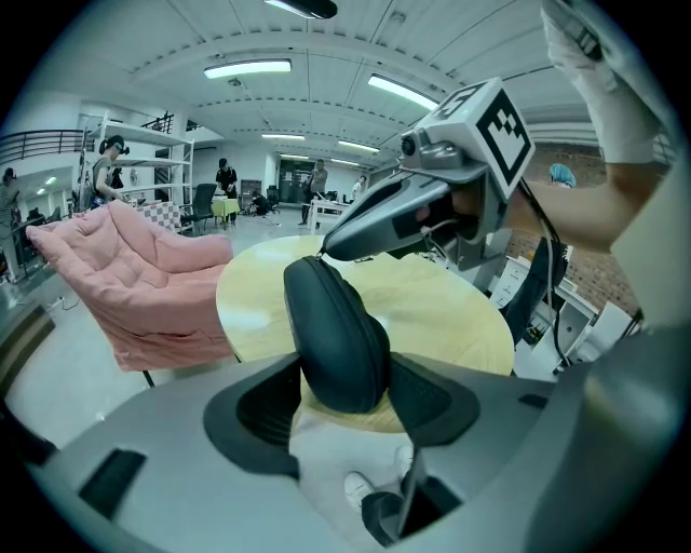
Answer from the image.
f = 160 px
The depth of the spot at pixel column 213, row 340 is 0.49 m.
The depth of the spot at pixel column 205, row 344 is 0.47 m.
The depth of the spot at pixel column 436, row 320 is 0.23 m.
The depth of the spot at pixel column 258, row 210 is 5.06 m.
The depth of the spot at pixel column 273, row 132 is 3.94 m.
The depth of the spot at pixel column 279, row 157 is 4.75 m.
Measured from the camera, the spot at pixel column 254, row 172 is 4.69 m away.
The real-world distance between the spot at pixel column 258, row 210 and the spot at pixel column 254, row 172 is approximately 1.37 m.
